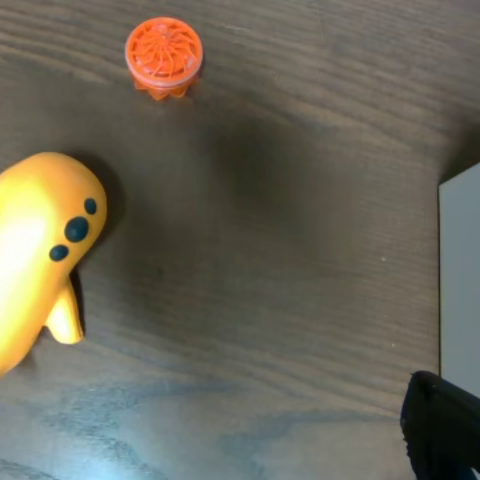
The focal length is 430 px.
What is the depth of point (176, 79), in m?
0.285
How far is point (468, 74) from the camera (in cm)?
32.6
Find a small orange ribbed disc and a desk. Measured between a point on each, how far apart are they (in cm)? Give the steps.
Small orange ribbed disc: at (163, 58), depth ~ 28.6 cm
Desk: at (298, 199), depth ~ 29.5 cm
Difference in the image plane ~ 13.0 cm
Depth difference = 29.5 - 28.6 = 0.9 cm
Distance = sqrt(difference in the image plane**2 + depth difference**2) = sqrt(13.0**2 + 0.9**2) = 13.0 cm
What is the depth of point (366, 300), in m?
0.283
